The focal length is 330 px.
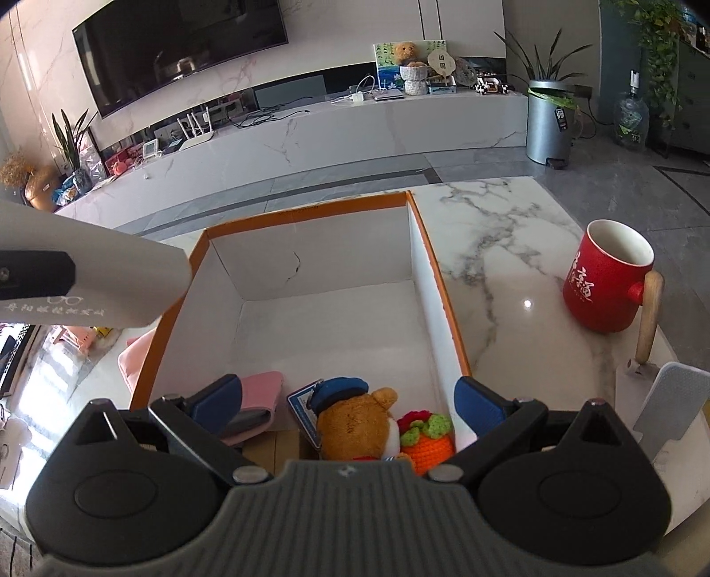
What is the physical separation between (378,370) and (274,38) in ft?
5.566

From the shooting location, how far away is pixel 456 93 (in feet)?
4.591

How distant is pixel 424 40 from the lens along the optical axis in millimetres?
1337

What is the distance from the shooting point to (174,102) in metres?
1.479

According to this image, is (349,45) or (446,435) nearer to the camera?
(446,435)

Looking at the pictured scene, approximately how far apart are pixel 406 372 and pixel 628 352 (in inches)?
9.66

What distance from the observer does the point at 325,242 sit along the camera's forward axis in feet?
1.115

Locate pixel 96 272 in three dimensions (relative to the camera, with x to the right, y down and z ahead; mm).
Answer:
(-103, -11, 107)

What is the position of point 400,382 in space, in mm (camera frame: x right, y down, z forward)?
(46, 75, 294)

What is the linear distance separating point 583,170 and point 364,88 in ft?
4.108

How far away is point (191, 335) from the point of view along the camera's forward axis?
0.274 meters

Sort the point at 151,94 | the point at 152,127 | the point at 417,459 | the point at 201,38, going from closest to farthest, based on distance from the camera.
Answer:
1. the point at 417,459
2. the point at 201,38
3. the point at 151,94
4. the point at 152,127

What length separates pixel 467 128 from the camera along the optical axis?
1.485 metres

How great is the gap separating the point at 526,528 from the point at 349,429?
0.176 meters

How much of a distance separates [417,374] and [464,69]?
5.977 ft

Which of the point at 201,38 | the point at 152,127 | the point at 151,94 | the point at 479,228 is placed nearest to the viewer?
the point at 479,228

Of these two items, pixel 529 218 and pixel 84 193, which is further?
pixel 84 193

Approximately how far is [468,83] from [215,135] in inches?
54.13

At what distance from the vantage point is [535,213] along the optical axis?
0.440 metres

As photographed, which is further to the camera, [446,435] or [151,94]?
[151,94]

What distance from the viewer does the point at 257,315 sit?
14.92 inches

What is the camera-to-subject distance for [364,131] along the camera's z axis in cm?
149.7

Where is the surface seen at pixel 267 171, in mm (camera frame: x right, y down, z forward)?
(-430, -668, 1623)
